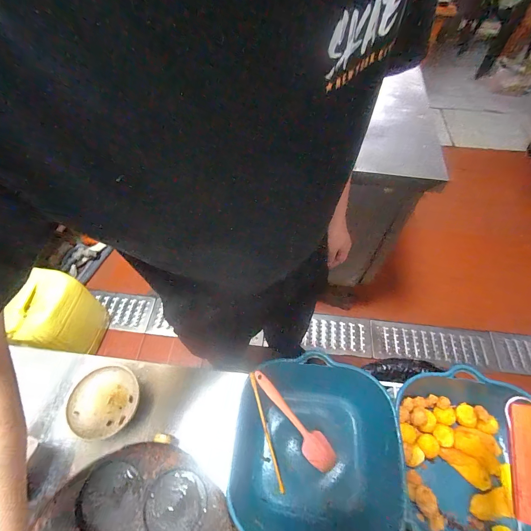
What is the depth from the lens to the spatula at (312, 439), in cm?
50.5
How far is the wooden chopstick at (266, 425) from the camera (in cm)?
49.6
